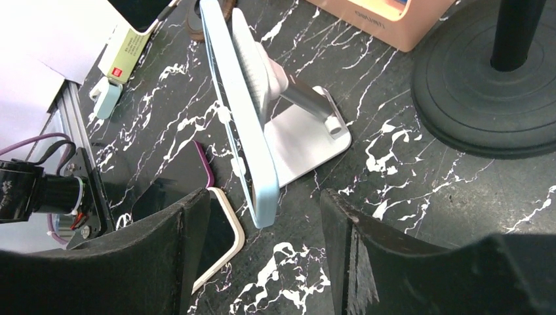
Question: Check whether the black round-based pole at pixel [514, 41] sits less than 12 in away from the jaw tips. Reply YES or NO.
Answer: YES.

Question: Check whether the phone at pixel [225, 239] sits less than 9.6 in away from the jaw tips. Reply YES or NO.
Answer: YES.

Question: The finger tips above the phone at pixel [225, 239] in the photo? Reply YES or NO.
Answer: YES.

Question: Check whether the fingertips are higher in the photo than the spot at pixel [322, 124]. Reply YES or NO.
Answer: NO.

